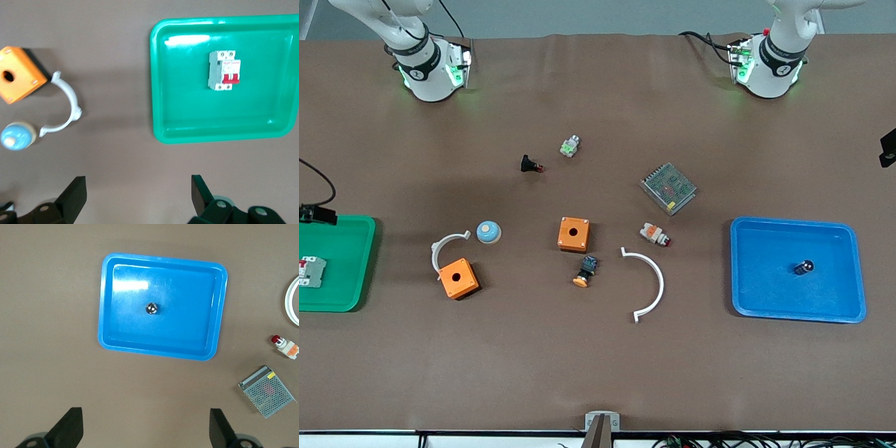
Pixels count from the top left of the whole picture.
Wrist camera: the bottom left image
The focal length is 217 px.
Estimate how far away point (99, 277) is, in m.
0.603
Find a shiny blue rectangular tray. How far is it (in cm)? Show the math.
Pixel: (107, 331)
Edge pixels: (99, 299), (222, 313)
Span in pixels = √((222 − 99)² + (313 − 299)²) = 124 px
Physical span ≈ 33.4 cm
Depth = focal length × physical span ÷ span in pixels = 217 × 33.4 ÷ 124 = 58.4 cm
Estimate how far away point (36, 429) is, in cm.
68.8
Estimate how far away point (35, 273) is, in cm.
60.8
